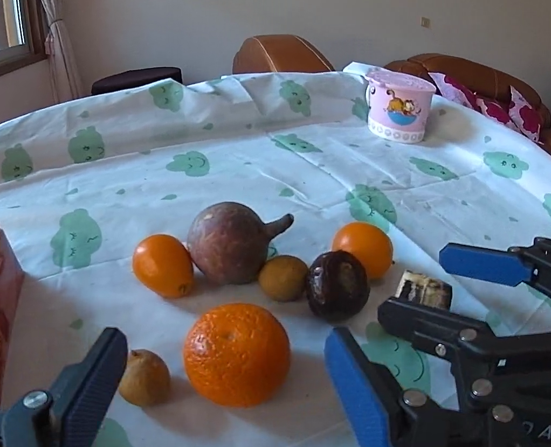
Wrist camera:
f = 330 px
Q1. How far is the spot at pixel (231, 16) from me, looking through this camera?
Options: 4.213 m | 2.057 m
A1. 2.057 m

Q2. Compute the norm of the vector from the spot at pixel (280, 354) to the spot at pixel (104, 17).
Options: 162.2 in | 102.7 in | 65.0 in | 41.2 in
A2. 102.7 in

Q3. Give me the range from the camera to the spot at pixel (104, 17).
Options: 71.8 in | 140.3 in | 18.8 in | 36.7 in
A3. 71.8 in

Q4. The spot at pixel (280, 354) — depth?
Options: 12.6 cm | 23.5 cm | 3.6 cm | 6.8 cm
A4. 12.6 cm

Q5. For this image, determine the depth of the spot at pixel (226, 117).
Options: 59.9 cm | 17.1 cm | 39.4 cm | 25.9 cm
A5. 39.4 cm

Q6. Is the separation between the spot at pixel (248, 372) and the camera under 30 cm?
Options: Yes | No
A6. Yes

